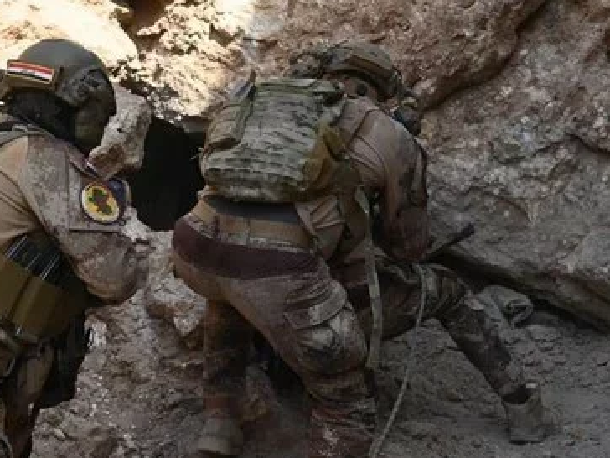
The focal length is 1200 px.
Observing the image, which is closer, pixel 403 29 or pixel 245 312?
pixel 245 312

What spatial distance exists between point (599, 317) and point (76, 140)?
9.92 feet

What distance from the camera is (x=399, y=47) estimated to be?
19.7 ft

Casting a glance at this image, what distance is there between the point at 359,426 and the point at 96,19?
2496 mm

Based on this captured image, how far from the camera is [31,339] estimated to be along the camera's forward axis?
12.7 ft

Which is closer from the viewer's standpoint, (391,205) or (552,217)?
(391,205)

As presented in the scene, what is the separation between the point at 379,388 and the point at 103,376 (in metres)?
1.28

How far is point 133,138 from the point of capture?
5709 mm

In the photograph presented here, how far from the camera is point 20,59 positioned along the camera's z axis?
13.0ft

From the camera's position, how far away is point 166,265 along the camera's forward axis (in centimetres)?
575

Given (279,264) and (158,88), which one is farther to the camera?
(158,88)

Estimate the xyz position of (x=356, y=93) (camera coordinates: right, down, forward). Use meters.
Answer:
(0.22, -0.59, 5.25)

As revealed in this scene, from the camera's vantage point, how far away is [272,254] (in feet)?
15.2

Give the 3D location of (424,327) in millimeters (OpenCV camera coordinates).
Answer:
(603, 499, 6071)

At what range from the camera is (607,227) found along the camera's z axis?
232 inches

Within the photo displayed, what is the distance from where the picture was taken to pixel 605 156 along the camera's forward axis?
6.04m

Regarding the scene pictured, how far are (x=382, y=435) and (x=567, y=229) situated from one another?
5.04ft

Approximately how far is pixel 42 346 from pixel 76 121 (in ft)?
2.51

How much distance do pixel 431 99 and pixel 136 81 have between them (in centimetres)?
149

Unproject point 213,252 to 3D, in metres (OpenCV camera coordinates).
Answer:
(-0.36, 0.09, 4.76)

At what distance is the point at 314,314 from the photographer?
4.62m
